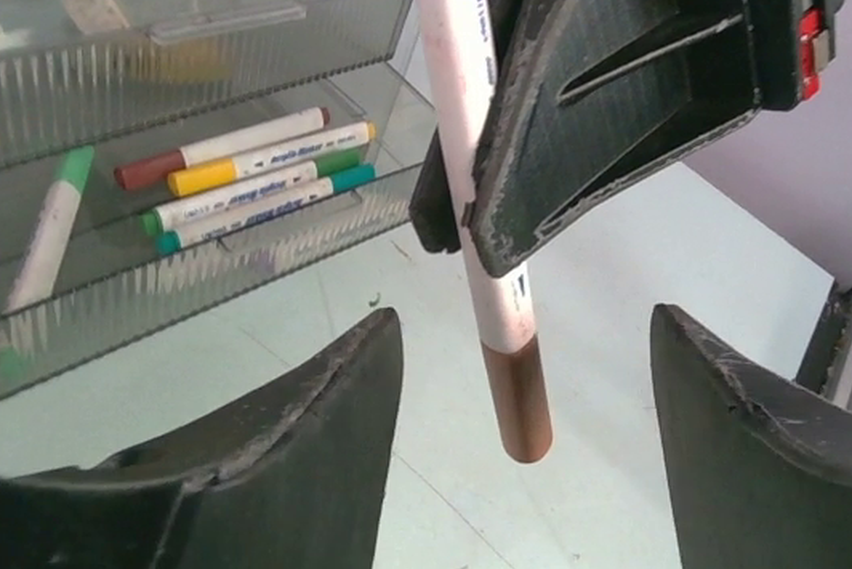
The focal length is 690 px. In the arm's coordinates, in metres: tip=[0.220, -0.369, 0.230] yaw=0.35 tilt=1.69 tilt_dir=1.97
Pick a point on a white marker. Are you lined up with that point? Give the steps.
White marker: pixel (199, 178)
Where the gripper would land if it went straight down: (523, 320)
Gap right in the picture ≈ -0.112 m
Gap up in the picture ≈ 0.170 m
Picture right, in the arm's axes = (cos(yaw), sin(yaw)) = (cos(0.35), sin(0.35)) = (0.939, 0.343)
Picture up, in the arm's axes = (-sin(yaw), cos(yaw)) = (-0.343, 0.939)
Move = gap right · picture right + gap up · picture up = -0.112 · (0.939, 0.343) + 0.170 · (-0.343, 0.939) = (-0.163, 0.121) m
Target = tip + move = (0.220, -0.369) + (-0.163, 0.121) = (0.057, -0.248) m
Distance to move = √((-0.163)² + 0.121²) = 0.203 m
Lined up (within 0.02 m)? 0.203 ≥ 0.02, so no
